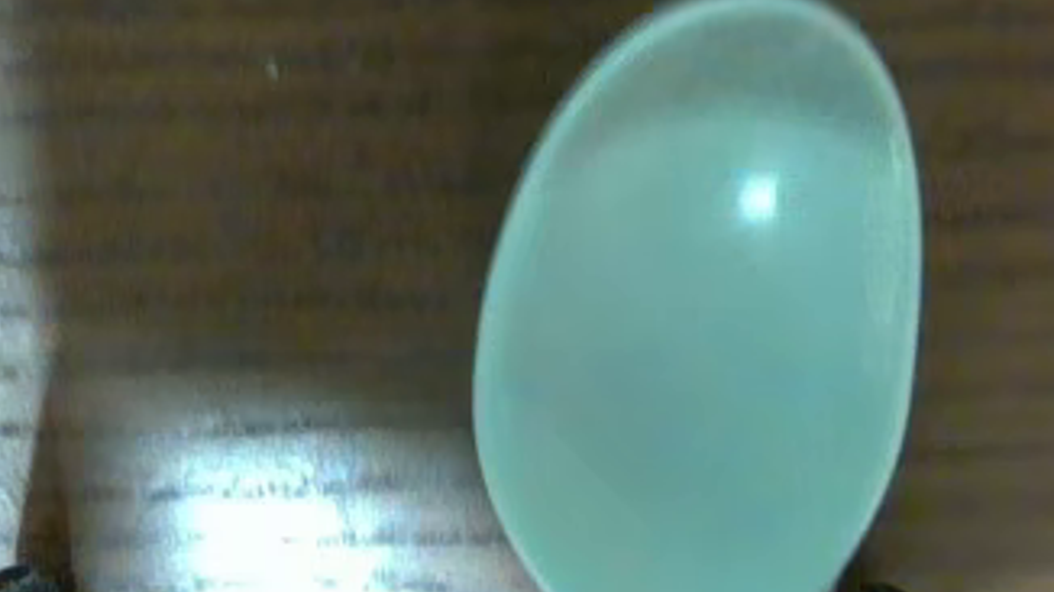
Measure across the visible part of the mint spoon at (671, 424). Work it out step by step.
True size ≈ 3.2 cm
Endpoints: (477, 403), (895, 449)
Apparent size = √((895 − 477)² + (449 − 403)²) = 421 px
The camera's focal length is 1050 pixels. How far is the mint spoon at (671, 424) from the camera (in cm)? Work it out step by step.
Depth = focal length × true size / apparent size = 1050 × 3.2 / 421 = 8.0 cm
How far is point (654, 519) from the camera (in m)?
0.082
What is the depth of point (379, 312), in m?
0.084
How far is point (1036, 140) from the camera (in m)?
0.079
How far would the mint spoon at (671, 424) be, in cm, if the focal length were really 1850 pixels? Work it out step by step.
Depth = focal length × true size / apparent size = 1850 × 3.2 / 421 = 14.1 cm
